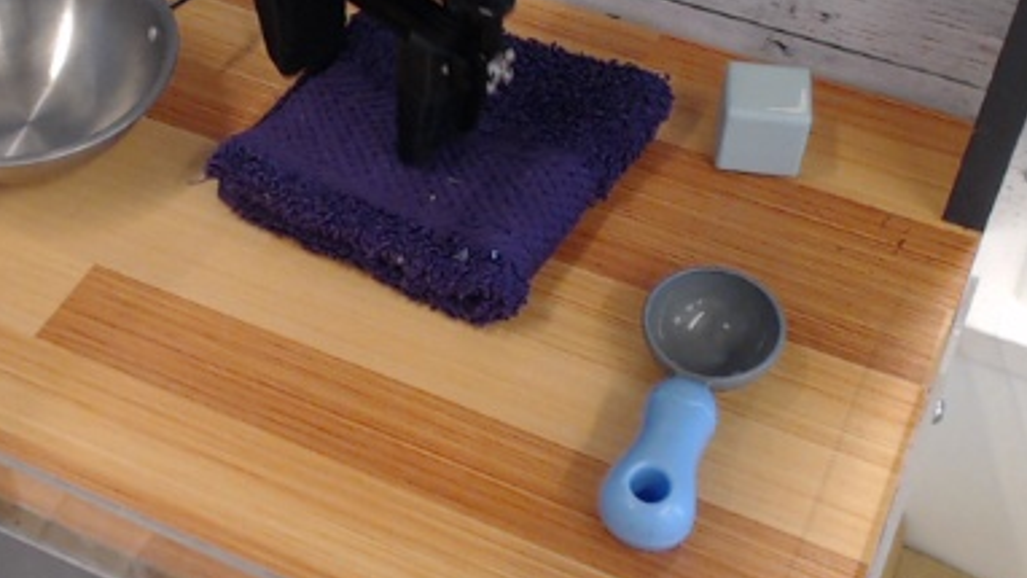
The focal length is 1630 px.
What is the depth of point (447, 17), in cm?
43.6
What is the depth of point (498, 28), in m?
0.446
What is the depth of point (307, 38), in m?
0.502
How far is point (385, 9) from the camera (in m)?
0.457
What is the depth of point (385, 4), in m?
0.455
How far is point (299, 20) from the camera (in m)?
0.494
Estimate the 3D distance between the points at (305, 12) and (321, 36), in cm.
1.4
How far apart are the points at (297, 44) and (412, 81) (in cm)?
6.5
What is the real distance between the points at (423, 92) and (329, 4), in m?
0.069
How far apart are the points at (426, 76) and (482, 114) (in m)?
0.038
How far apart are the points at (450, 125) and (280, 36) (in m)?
0.060
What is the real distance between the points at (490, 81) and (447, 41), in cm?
1.7
